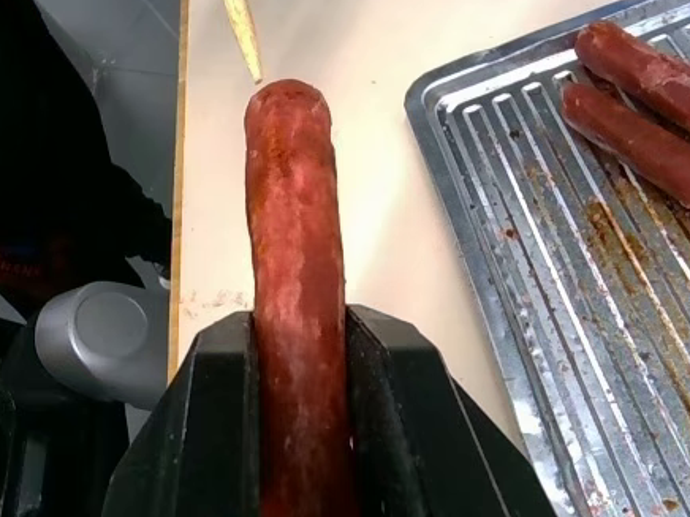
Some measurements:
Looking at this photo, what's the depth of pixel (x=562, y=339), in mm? 222 mm.
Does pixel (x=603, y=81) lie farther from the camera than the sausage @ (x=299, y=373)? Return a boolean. True
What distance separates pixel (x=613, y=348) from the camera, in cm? 21.6 cm.
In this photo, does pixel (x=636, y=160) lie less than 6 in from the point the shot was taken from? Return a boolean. False
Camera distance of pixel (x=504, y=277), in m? 0.236 m.
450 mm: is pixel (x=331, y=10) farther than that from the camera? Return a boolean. False
